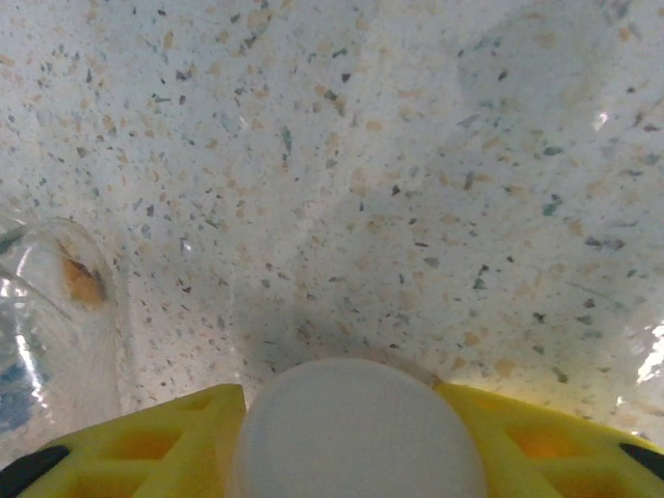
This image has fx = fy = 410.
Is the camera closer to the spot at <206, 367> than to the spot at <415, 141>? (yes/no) No
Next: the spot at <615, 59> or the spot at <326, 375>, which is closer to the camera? spot at <615, 59>
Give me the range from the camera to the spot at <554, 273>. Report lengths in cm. 7.0
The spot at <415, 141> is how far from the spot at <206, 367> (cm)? 8.5
